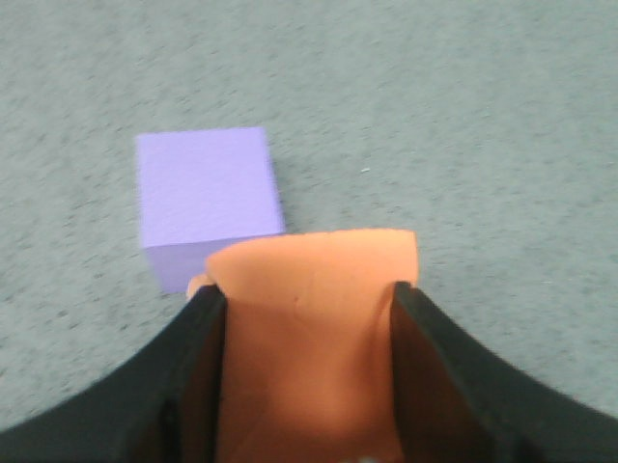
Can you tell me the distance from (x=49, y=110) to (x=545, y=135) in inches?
13.08

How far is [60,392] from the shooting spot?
0.223 m

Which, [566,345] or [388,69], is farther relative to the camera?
[388,69]

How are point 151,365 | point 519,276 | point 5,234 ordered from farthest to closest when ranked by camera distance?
point 519,276
point 5,234
point 151,365

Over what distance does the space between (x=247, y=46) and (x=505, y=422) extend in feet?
1.079

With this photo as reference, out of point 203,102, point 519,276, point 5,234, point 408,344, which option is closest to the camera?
point 408,344

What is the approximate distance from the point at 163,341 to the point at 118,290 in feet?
0.579

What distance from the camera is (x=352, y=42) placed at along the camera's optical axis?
36.4 cm

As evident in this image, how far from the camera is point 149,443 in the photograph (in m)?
0.064

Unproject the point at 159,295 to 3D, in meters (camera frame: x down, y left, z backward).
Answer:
(0.045, 0.079, -0.251)

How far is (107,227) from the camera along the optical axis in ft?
0.876

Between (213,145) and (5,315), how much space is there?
13.5 centimetres

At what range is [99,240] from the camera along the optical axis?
26.3 centimetres

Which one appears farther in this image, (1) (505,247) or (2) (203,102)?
(2) (203,102)

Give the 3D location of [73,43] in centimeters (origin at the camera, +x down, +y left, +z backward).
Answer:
(-11.6, 16.4, -33.2)

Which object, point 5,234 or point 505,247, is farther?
point 505,247

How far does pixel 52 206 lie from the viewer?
0.884 ft

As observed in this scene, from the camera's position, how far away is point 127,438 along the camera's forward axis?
0.060m

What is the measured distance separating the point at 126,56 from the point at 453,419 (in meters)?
0.326

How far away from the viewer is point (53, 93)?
12.16 inches

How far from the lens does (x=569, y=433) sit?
62 millimetres

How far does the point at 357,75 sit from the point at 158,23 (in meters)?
0.151

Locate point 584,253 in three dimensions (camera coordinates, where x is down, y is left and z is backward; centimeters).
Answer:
(2.6, -16.8, -29.1)
